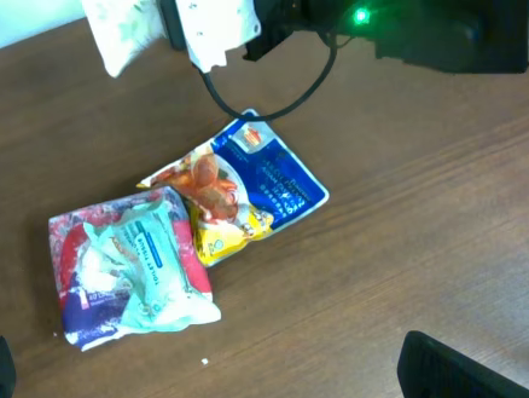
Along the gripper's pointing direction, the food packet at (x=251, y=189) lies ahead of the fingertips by 0.32 meters.
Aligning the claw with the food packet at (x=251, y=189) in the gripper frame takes 0.05 meters right and 0.08 meters down.
